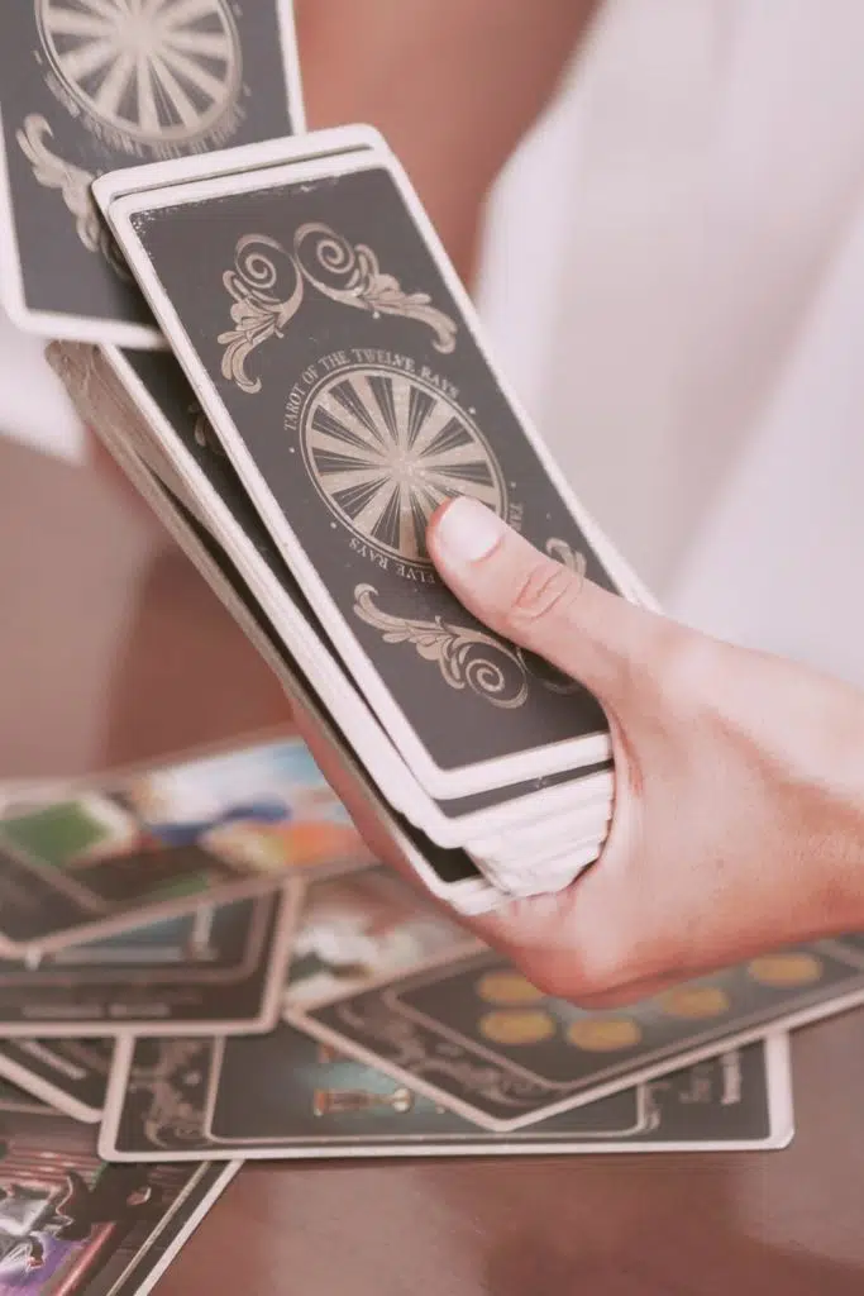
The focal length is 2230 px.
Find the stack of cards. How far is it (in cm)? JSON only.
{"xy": [356, 491], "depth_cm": 36.8}
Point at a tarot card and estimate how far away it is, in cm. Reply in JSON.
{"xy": [400, 1119], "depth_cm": 38.5}
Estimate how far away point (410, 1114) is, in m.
0.386
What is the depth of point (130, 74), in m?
0.383
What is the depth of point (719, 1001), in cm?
41.5
